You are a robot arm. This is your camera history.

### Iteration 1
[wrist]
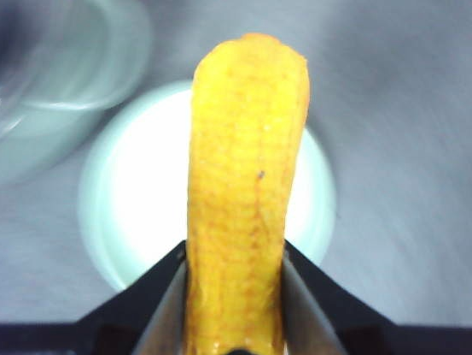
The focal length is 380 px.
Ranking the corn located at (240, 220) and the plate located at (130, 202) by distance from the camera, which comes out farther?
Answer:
The plate.
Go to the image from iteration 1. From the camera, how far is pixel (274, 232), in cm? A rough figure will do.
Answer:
11 cm.
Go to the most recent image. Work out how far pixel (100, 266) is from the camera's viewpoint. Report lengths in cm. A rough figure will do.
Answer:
34 cm.

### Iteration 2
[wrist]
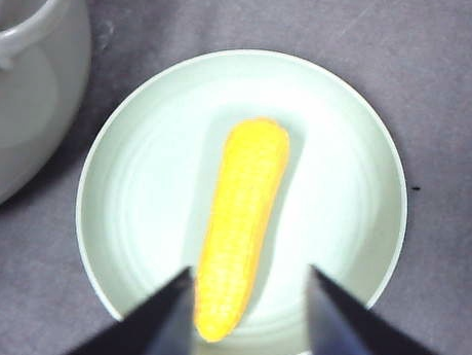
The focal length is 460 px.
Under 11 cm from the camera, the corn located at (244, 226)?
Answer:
No.
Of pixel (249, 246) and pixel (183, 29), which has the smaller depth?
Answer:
Pixel (249, 246).
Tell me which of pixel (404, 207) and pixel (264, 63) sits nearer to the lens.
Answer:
Pixel (404, 207).
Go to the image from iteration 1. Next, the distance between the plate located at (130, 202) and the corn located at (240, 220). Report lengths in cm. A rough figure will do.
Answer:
25 cm.

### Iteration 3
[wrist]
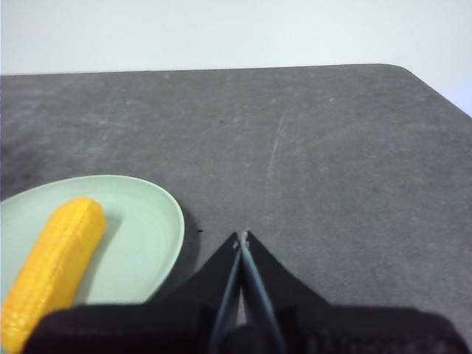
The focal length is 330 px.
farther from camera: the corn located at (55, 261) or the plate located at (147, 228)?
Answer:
The plate.
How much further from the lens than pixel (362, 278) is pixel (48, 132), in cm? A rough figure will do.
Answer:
24 cm.
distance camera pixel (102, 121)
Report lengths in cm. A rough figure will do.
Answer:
53 cm.
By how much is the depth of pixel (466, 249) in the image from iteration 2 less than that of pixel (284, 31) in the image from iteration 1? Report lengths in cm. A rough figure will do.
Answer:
6 cm.
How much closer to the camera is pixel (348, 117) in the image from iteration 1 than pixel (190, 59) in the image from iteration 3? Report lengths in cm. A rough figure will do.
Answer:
39 cm.

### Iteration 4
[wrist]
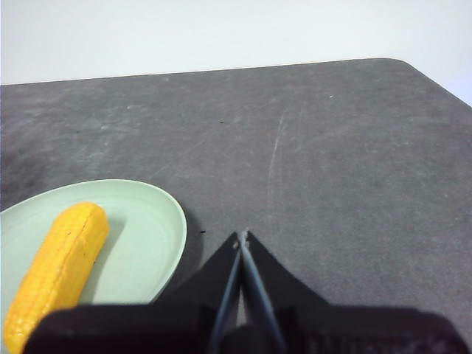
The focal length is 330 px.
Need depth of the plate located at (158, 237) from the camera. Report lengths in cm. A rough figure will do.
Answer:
30 cm.
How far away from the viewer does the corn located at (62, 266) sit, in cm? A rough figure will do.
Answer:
24 cm.
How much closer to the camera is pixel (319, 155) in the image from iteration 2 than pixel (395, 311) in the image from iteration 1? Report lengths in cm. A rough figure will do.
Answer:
6 cm.
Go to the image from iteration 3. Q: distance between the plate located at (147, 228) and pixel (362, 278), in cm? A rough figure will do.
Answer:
19 cm.
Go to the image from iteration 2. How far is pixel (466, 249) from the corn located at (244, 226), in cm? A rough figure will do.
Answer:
14 cm.
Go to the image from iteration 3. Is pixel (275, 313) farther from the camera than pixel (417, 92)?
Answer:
No.
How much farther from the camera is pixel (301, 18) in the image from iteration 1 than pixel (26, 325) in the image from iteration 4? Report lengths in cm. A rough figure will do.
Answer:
14 cm.
